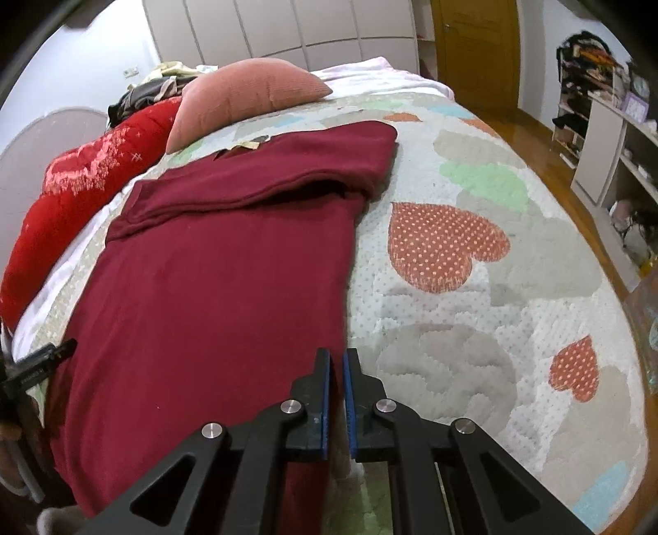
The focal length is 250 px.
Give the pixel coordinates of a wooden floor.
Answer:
(547,163)

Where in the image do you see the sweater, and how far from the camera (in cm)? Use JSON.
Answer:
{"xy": [197, 288], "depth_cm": 17.0}

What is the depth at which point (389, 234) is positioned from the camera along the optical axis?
6.82 inches

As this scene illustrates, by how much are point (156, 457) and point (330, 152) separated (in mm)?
289

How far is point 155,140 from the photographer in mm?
498

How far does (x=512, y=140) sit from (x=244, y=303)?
2.310 metres

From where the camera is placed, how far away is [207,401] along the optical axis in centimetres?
11.9

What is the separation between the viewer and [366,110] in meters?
0.362

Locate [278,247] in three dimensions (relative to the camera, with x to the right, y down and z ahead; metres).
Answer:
(-0.037, -0.032, 0.178)

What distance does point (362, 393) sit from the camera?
0.285 feet

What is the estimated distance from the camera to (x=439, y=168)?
0.216 metres

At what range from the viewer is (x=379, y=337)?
134 mm

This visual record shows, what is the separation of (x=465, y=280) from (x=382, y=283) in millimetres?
53

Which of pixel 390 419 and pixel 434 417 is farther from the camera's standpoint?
pixel 434 417

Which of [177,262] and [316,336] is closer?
[316,336]

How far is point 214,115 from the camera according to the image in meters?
0.432

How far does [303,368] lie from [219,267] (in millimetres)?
105

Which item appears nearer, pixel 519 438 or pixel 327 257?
pixel 519 438

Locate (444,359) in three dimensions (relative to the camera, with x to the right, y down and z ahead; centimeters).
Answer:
(5.9, 3.5, 11.9)
